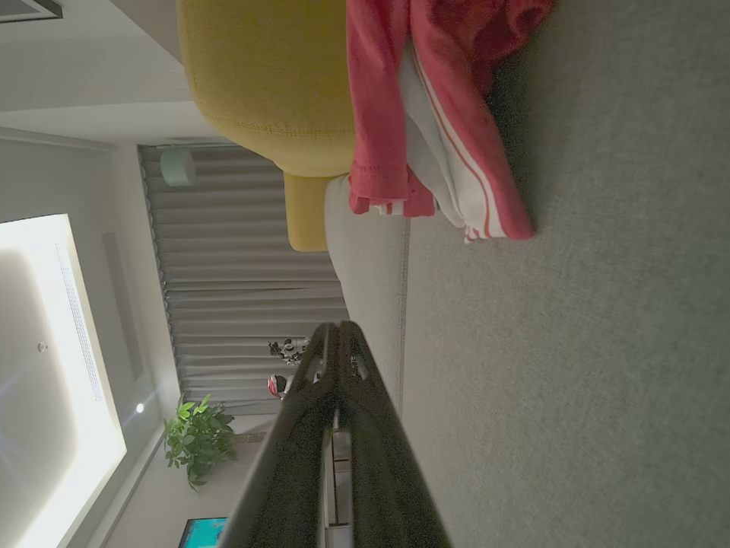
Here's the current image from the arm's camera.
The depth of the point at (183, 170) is 3.0 meters.
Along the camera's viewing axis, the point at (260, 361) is 4.1 meters out.
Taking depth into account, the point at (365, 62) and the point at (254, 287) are 3.9 meters apart.
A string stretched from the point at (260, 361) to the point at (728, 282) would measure 4.3 meters.
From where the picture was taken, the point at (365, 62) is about 0.2 meters away.
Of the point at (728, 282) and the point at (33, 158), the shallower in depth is the point at (728, 282).
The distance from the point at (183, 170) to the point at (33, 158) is 1.0 meters.
